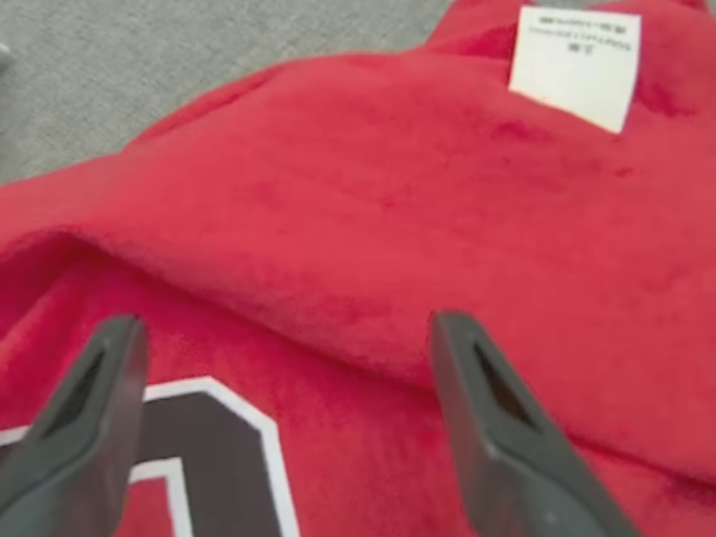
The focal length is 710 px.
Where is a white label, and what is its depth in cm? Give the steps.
Position in the image: (578, 44)
Edges: (513, 55), (635, 75)
Span in pixels = sqrt((635 - 513)**2 + (75 - 55)**2) = 124 px
Physical span ~ 2.6 cm
Depth = focal length * physical span / span in pixels = 710 * 2.6 / 124 = 14.9 cm
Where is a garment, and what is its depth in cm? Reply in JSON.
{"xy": [694, 262], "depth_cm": 13.0}
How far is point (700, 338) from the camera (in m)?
0.125
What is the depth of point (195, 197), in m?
0.130
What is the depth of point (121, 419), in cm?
8.8
